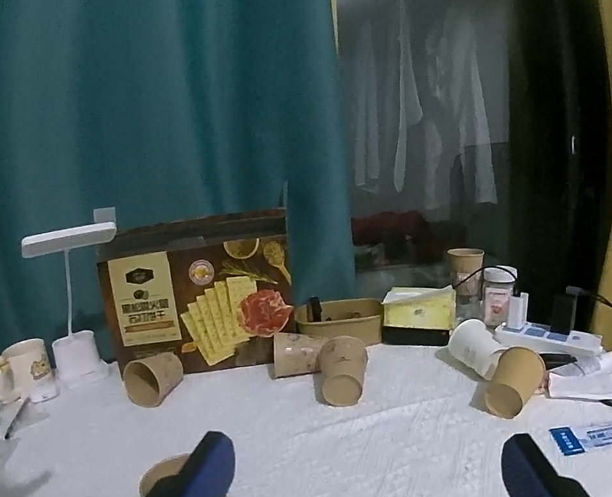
Input: Find the depth of the spot at (574, 234). In mm, please.
Output: Roughly 998 mm
Input: What's the camera's distance to the spot at (56, 485) (mm)?
Output: Roughly 349 mm
Input: Tell me the distance between the spot at (574, 234) and the spot at (287, 490). In mm, please.
Output: Roughly 1093 mm
